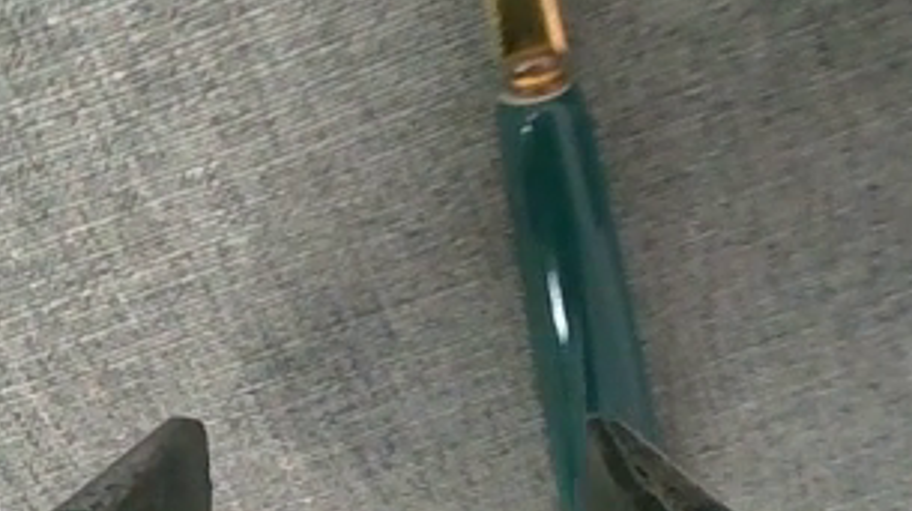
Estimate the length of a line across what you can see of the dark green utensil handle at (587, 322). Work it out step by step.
Actual size: about 1.4 cm
Opposite edges: (531, 332), (634, 315)
Size in the image = sqrt((634 - 531)^2 + (332 - 315)^2) = 104 px
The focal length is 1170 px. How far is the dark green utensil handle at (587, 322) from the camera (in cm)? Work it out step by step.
Depth = focal length * actual size / size in the image = 1170 * 1.4 / 104 = 15.8 cm
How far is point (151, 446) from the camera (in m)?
0.13
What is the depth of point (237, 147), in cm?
14.9
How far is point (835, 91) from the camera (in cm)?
15.1
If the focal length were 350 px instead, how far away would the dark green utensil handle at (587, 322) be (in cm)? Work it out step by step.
Depth = focal length * actual size / size in the image = 350 * 1.4 / 104 = 4.7 cm
